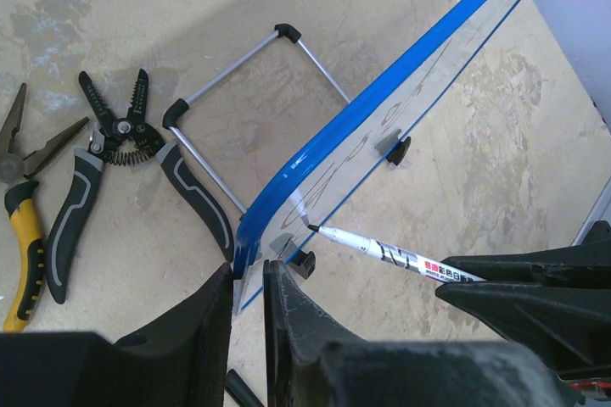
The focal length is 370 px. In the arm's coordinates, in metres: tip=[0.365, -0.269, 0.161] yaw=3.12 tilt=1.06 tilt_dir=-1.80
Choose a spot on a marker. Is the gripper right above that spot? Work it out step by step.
Marker: pixel (431, 269)
Going straight down, the gripper lands at: (195, 269)
Offset right in the image ~ 0.110 m
Offset up in the image ~ 0.000 m
Image right, in the arm's axes = (cos(yaw), sin(yaw)) = (cos(3.12), sin(3.12)) = (-1.000, 0.022)
Image up, in the arm's axes = (-sin(yaw), cos(yaw)) = (-0.022, -1.000)
Move = offset right * image right + offset up * image up = 0.110 * (-1.000, 0.022) + 0.000 * (-0.022, -1.000) = (-0.110, 0.002) m
New position = tip + move = (0.365, -0.269) + (-0.110, 0.002) = (0.255, -0.267) m
Distance to move = sqrt((-0.110)**2 + 0.002**2) = 0.110 m
Lined up (within 0.02 m)? 0.110 >= 0.02, so no
